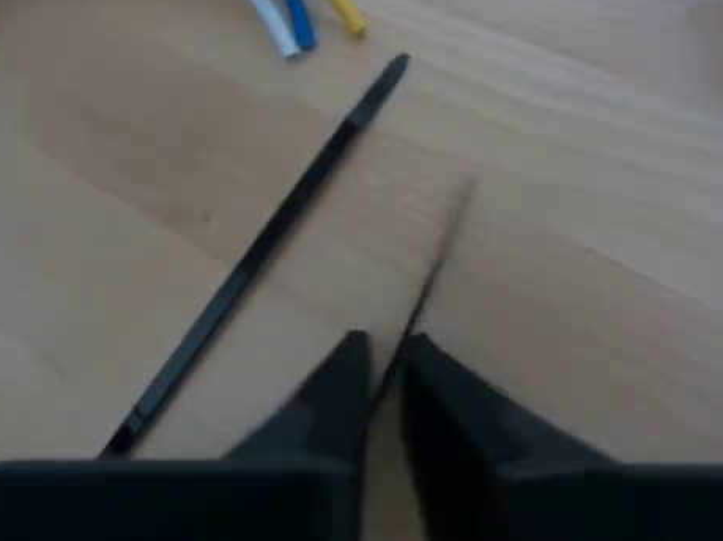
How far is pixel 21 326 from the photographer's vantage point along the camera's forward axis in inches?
4.57

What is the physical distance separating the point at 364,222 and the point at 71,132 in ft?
0.263

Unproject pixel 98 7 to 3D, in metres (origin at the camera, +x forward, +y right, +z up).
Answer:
(0.137, -0.073, 0.073)

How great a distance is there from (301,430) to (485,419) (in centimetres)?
2.4

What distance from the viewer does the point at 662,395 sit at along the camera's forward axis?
0.327 feet

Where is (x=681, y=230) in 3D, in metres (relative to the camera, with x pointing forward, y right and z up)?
(0.108, 0.066, 0.008)

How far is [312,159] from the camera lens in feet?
0.395

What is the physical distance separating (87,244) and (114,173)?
0.062 feet

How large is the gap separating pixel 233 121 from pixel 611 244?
0.091 meters

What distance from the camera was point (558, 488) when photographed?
1.69 inches

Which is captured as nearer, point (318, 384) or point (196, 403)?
point (318, 384)

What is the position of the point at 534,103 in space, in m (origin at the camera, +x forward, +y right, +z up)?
(0.119, 0.040, 0.039)

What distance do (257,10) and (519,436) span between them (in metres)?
0.117

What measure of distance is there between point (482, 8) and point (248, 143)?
0.068 m

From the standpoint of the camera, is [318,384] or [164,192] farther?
[164,192]

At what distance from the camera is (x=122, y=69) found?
0.131 meters

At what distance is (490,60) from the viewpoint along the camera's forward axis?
0.124 meters

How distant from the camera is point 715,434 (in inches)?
3.80

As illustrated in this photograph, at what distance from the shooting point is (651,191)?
0.364 feet

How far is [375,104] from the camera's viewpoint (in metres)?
0.123
